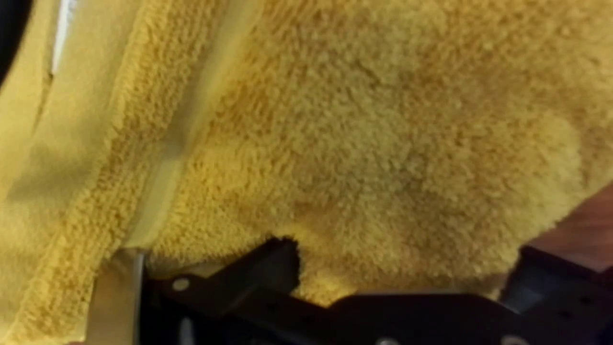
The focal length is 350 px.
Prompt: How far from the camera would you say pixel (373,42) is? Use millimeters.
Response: 102

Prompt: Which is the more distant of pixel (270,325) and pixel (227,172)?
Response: pixel (227,172)

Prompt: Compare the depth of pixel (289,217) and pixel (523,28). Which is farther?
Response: pixel (289,217)

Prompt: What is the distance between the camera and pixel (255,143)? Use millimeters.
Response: 114

